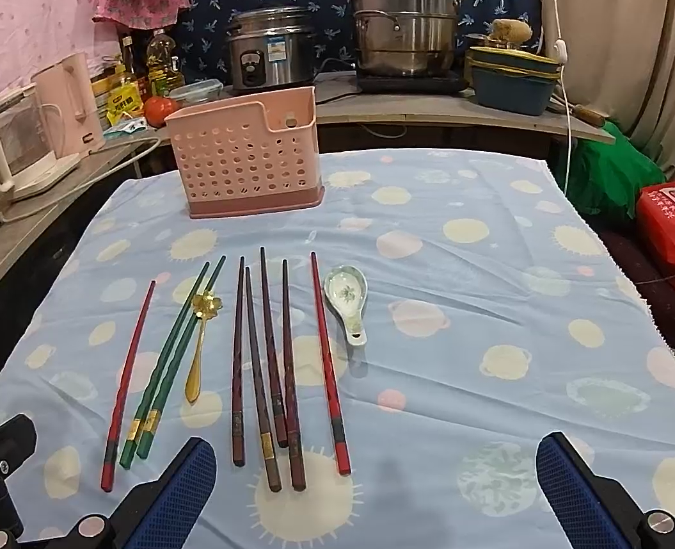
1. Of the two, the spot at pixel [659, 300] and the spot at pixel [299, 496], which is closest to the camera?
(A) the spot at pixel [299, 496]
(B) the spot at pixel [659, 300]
A
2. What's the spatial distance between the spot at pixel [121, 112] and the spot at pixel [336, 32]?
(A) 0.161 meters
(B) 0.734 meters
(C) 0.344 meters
B
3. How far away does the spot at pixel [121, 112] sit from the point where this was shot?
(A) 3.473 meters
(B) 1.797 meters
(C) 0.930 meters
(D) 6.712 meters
C
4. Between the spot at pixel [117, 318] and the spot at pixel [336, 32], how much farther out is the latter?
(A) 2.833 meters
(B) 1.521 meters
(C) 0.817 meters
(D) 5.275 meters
C
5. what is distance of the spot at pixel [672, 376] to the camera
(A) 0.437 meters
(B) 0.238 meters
B
